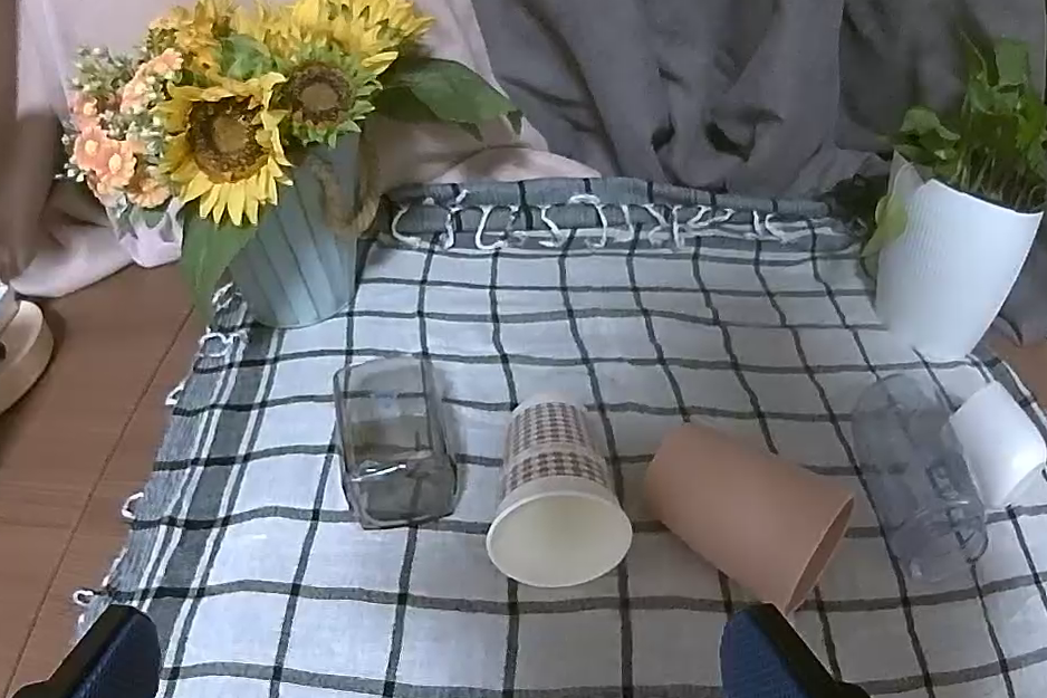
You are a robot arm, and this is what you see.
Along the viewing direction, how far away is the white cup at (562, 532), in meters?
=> 0.344 meters
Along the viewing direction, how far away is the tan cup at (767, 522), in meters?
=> 0.309 meters
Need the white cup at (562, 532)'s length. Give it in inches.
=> 4.0 inches
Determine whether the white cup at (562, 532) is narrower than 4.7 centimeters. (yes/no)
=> no
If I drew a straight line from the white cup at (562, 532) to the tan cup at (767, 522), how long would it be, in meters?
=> 0.106 meters
